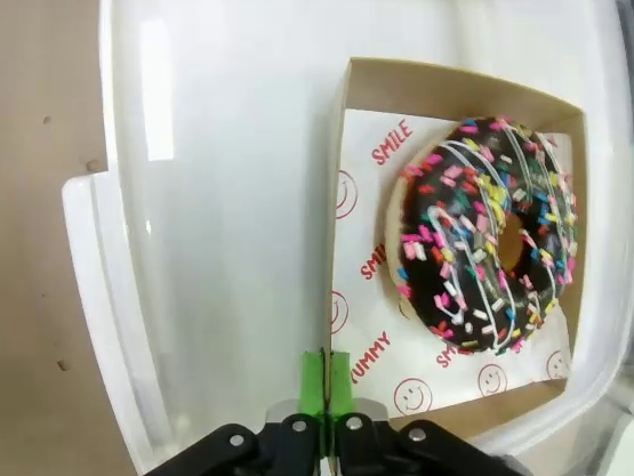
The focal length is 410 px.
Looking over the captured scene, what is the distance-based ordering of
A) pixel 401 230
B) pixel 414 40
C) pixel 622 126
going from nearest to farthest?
pixel 401 230 → pixel 414 40 → pixel 622 126

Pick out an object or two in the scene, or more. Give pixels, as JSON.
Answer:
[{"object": "shallow brown cardboard holder", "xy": [337, 214]}]

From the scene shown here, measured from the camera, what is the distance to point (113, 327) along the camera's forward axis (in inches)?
4.60

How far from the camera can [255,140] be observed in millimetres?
143

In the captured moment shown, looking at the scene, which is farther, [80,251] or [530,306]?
[530,306]

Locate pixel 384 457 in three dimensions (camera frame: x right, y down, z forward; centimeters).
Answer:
(1.6, 5.1, 8.7)

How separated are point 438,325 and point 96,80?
0.150 metres

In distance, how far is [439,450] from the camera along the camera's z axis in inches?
3.33

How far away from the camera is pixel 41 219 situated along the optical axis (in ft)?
0.416

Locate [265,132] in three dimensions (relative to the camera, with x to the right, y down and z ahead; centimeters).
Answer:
(-1.8, -3.8, 14.3)

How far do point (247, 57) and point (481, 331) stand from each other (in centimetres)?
12.9

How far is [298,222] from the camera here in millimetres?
152

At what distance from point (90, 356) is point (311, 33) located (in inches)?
5.94

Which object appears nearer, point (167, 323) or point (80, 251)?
point (80, 251)

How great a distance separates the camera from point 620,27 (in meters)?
0.182

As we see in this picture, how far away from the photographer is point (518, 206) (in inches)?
5.52

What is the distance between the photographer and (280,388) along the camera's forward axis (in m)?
0.162

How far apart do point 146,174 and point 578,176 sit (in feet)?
0.611
